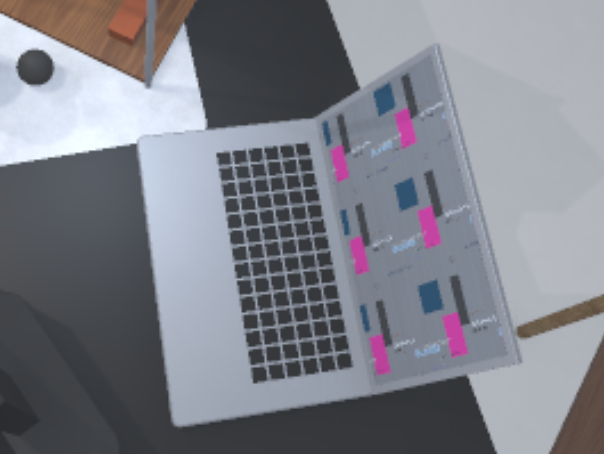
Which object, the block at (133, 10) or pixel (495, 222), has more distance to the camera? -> Pixel (495, 222) is farther.
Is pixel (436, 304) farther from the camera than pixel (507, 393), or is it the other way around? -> Looks like pixel (507, 393).
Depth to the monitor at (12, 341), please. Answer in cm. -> Approximately 91.7cm.
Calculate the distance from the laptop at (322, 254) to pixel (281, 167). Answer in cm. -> Around 11.2cm, point to point.
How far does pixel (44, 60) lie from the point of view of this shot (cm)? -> 97.1cm.
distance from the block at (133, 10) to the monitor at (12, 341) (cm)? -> Somewhere around 40.7cm.
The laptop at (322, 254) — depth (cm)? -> Close to 100.0cm.
